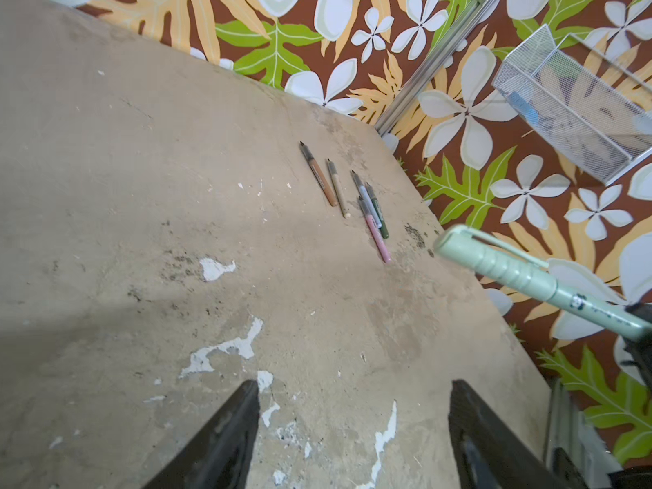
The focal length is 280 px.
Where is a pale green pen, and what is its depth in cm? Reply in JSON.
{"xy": [523, 275], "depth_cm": 12.6}
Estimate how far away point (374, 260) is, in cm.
40.2
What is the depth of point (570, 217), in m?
0.565
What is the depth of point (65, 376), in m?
0.152
